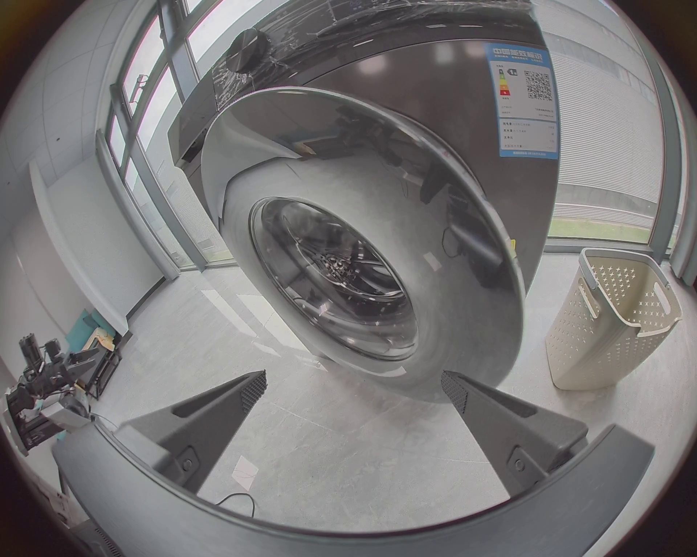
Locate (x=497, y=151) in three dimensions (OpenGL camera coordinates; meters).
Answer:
(0.142, 0.121, -0.130)

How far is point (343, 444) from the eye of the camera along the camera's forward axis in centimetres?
44.9

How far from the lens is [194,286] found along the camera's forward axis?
1867 mm

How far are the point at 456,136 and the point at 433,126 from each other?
0.080 ft

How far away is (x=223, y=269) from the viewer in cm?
190.5

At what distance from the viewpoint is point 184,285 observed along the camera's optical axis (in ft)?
6.638

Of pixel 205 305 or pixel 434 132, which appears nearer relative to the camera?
pixel 434 132

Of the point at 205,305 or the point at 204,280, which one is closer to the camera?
the point at 205,305

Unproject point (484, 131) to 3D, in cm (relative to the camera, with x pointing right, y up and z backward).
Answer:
(12.6, 13.6, -12.4)

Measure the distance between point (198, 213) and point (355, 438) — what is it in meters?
2.222

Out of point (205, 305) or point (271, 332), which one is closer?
point (271, 332)

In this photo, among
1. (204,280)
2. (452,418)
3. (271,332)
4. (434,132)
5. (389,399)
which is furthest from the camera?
(204,280)

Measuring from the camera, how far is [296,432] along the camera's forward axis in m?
0.503

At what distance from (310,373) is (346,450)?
1.025 ft

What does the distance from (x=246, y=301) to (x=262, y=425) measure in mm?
880

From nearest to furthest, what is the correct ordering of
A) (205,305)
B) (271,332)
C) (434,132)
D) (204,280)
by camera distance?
(434,132), (271,332), (205,305), (204,280)

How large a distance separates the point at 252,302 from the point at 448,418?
1.234 meters

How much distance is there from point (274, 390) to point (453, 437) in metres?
0.645

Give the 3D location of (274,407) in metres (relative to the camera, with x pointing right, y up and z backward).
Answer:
(-0.280, -0.491, -0.592)

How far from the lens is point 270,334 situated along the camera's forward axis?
35.65 inches

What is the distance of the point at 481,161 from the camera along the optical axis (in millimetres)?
144

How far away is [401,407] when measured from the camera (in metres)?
0.493

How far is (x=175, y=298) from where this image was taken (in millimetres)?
1813
